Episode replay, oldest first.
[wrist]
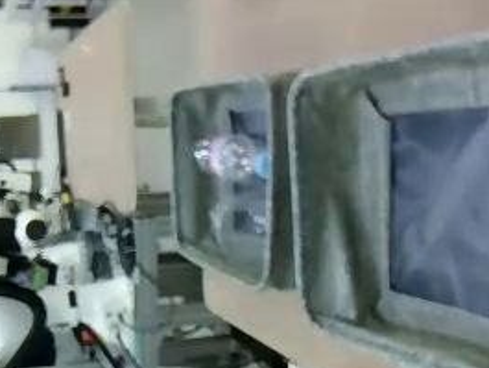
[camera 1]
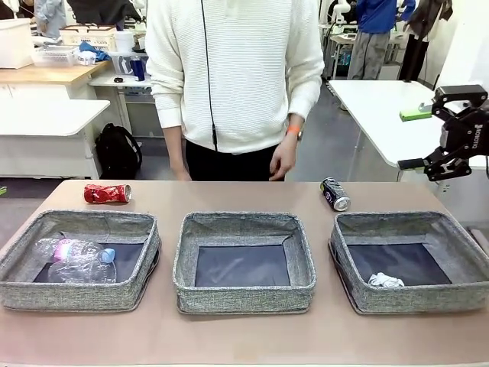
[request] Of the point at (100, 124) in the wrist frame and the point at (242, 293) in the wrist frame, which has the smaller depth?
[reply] the point at (242, 293) in the wrist frame
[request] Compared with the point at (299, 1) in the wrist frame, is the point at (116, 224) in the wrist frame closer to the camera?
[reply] nope
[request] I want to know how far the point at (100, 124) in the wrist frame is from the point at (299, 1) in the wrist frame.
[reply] about 141.6 centimetres
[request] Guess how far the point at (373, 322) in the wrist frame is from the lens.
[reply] about 58.3 centimetres
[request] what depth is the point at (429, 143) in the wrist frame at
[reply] about 55.2 centimetres
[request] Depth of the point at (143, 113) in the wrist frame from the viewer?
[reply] about 183.8 centimetres
